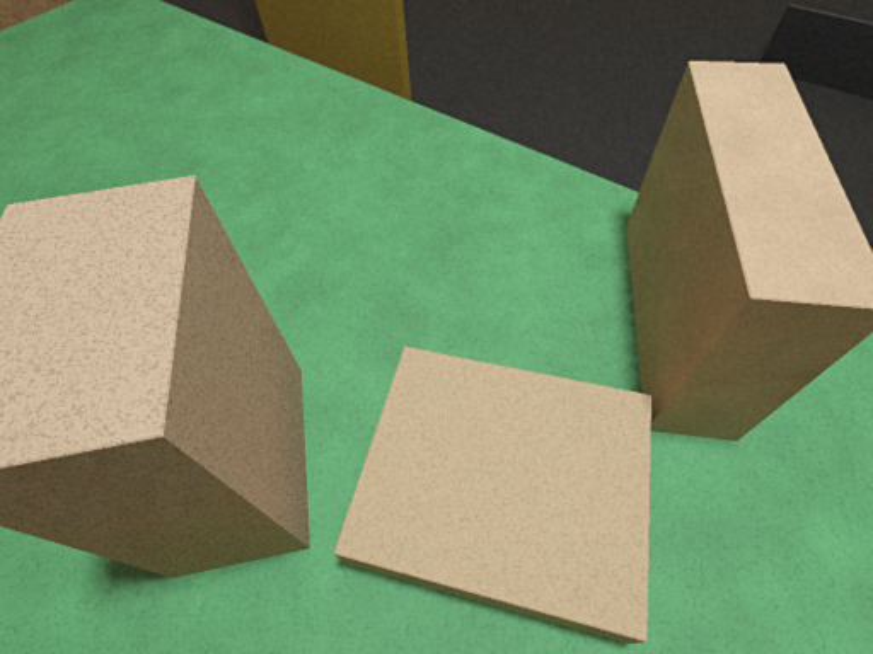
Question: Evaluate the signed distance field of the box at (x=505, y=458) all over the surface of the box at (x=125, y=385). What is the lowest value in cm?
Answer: roughly 2.8 cm

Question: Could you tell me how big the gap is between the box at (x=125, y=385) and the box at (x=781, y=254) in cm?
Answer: roughly 27.3 cm

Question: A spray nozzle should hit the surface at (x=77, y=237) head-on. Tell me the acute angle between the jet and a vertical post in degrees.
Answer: roughly 0°

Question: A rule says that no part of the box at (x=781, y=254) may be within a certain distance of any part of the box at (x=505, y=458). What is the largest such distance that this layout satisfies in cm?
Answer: roughly 0.5 cm

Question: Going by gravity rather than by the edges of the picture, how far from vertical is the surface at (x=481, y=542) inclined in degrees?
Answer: roughly 90°

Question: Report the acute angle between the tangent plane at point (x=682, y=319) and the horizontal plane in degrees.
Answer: roughly 90°

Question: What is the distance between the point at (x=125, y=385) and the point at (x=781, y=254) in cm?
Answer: roughly 32.5 cm

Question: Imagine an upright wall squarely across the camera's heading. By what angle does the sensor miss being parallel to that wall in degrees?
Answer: roughly 56°

